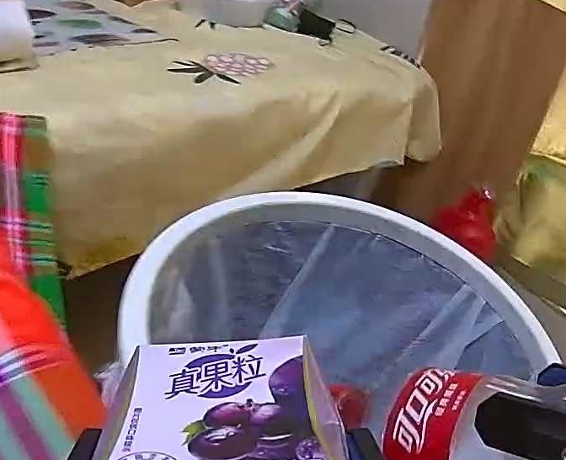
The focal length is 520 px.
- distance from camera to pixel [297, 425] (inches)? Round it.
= 4
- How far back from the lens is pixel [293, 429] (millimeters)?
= 104
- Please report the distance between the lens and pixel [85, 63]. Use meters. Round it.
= 0.69
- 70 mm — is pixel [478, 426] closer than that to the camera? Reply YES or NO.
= NO.
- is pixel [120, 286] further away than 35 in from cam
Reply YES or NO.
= NO.
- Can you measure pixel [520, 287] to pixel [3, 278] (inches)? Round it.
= 42
